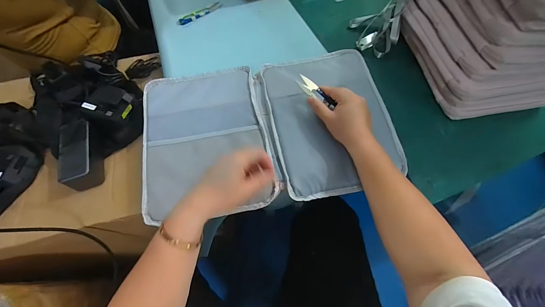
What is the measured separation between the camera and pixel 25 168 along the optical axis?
1.584ft

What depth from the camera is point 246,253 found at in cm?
106.0

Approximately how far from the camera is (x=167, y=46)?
0.582 meters

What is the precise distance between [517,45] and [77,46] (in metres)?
0.940

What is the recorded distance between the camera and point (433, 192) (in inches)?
18.04

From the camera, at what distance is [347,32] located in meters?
0.606

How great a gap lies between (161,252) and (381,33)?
1.939 ft

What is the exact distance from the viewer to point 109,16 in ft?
2.488

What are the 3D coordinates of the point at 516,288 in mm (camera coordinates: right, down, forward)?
(679, 376, 694)

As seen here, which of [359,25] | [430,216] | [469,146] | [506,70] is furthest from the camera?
[359,25]

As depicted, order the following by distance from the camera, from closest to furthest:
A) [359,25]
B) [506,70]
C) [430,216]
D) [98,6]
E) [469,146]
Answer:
[430,216]
[506,70]
[469,146]
[359,25]
[98,6]

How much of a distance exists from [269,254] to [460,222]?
896 mm

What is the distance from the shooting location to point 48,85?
532 mm

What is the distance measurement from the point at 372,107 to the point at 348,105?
104 mm

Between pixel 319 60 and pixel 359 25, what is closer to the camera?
pixel 319 60

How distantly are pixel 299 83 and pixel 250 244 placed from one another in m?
0.788

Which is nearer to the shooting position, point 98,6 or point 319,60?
point 319,60

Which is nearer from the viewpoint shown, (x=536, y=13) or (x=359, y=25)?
(x=536, y=13)

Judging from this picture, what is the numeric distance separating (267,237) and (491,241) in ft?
3.010

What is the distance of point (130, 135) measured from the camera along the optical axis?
0.522 meters

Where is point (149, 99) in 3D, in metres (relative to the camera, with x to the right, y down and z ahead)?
(-0.236, -0.104, 0.481)

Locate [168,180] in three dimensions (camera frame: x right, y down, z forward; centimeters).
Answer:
(-17.9, 4.7, 43.1)

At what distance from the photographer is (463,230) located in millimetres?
1142
